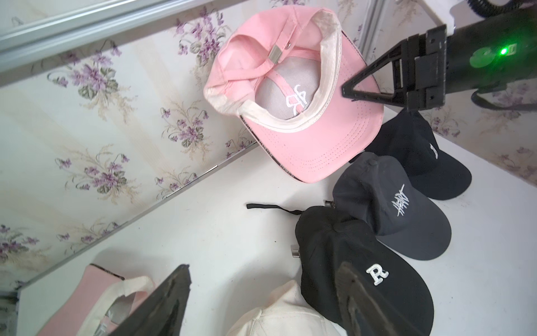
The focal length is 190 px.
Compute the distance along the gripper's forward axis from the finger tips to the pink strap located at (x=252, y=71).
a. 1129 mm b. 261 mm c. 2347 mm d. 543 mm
b
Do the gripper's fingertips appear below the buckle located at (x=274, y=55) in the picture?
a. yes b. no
a
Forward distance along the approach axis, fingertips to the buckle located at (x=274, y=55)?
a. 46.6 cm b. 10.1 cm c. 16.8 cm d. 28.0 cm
d
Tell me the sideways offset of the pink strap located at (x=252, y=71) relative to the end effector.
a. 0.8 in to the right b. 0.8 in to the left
b
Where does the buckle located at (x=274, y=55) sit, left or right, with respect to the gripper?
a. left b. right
b
